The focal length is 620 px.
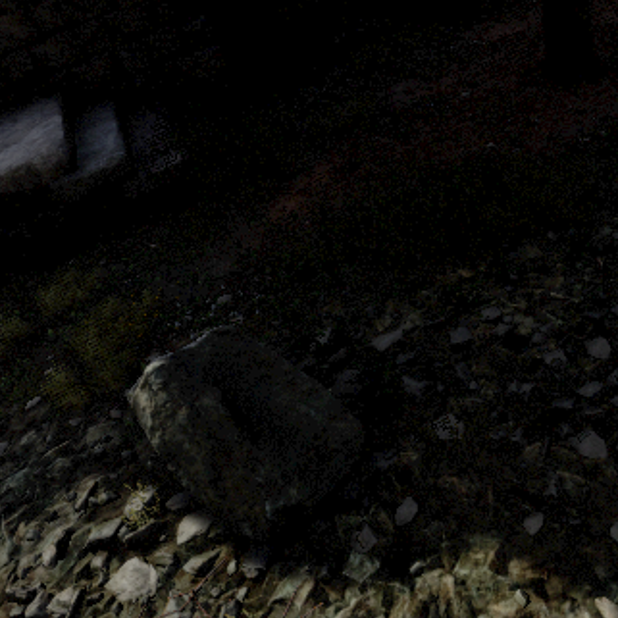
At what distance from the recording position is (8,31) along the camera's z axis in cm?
811

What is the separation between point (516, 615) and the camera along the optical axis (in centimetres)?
245

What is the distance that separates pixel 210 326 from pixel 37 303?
215 cm

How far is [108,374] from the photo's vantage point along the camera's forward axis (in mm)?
4691

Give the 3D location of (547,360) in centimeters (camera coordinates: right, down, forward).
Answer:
(138, 29, 338)

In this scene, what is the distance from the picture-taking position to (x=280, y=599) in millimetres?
2924

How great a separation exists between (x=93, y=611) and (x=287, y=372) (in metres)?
1.45

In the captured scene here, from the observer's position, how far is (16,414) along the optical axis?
16.3 feet

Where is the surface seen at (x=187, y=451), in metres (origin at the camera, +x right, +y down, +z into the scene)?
(-0.52, 0.64, 3.01)

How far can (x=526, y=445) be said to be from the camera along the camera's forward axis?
3.03m

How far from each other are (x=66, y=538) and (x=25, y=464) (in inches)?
36.5

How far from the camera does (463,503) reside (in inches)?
115

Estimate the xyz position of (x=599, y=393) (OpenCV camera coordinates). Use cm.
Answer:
(153, 44, 307)

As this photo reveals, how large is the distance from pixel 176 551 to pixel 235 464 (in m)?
0.72

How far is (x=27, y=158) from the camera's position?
6837 millimetres

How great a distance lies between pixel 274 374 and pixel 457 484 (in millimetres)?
1075

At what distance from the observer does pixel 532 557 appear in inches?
102

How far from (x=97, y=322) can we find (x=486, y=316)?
10.6ft

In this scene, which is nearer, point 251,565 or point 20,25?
point 251,565
